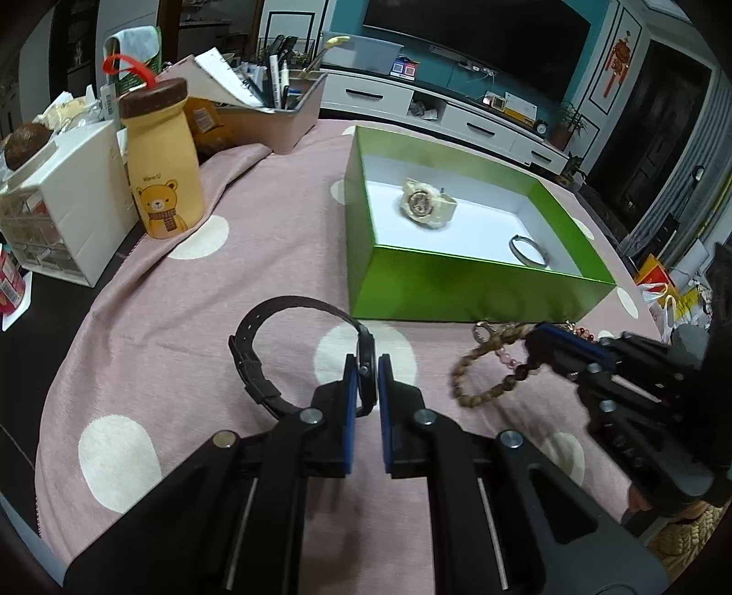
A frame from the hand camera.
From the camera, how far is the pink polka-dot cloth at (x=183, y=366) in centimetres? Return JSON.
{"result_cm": 15.2}
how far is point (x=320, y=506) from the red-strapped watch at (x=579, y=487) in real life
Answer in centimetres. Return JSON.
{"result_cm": null}
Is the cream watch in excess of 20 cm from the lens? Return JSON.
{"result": true}
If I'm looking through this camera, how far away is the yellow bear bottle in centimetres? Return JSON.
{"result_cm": 17.3}
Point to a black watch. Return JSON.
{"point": [256, 362]}
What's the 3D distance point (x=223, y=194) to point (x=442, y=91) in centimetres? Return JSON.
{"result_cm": 186.5}
